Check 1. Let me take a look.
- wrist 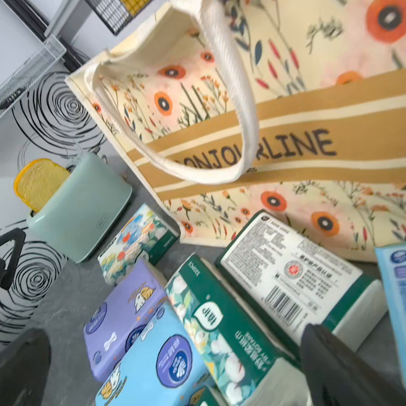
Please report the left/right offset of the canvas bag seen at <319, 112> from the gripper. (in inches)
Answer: right: 4.5
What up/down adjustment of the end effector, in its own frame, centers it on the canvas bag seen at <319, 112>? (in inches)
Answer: up: 1.6
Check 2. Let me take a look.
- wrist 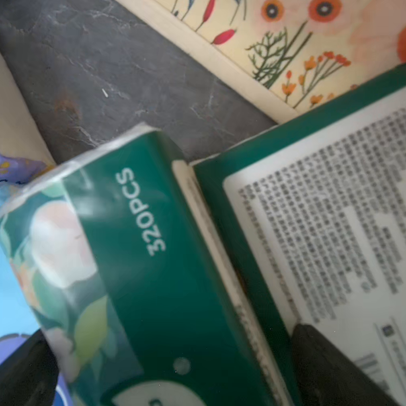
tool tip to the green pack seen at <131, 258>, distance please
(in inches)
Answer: 1.7
